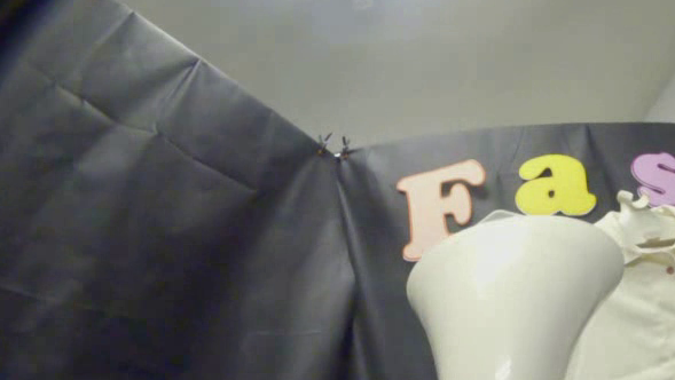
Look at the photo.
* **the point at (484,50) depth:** 2.09 m
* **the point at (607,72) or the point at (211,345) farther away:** the point at (607,72)
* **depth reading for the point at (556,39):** 1.91 m
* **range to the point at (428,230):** 1.04 m
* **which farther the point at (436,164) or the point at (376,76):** the point at (376,76)
